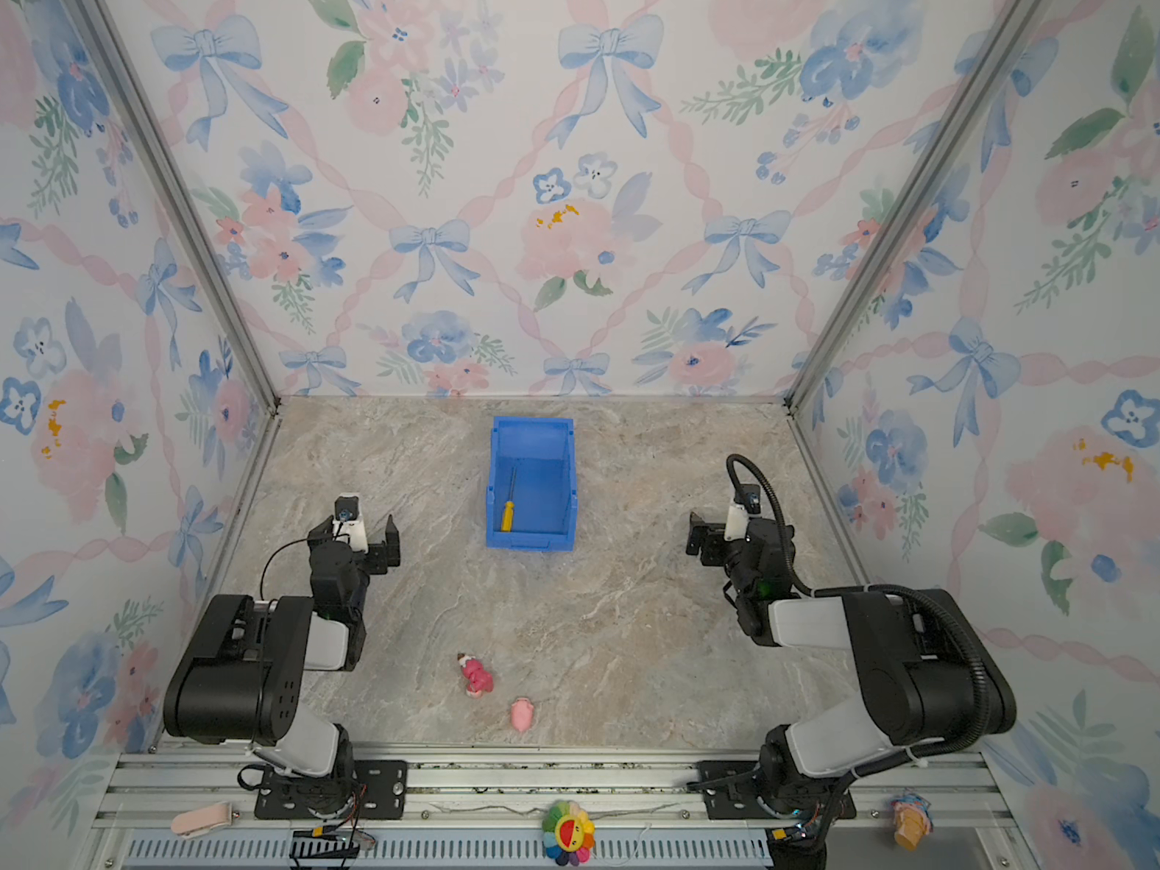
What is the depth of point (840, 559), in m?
0.992
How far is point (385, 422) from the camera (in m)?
1.191
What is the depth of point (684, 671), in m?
0.861
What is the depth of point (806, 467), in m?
1.118
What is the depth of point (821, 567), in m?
0.972
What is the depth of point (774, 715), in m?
0.820
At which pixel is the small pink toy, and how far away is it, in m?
(522, 712), 0.805 m
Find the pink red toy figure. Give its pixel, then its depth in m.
(478, 681), 0.819 m
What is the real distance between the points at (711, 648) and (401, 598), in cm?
51.5
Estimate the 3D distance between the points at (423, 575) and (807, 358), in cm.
91.4
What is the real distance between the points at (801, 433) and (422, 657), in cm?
94.6
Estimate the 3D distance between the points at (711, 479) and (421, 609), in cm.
61.7
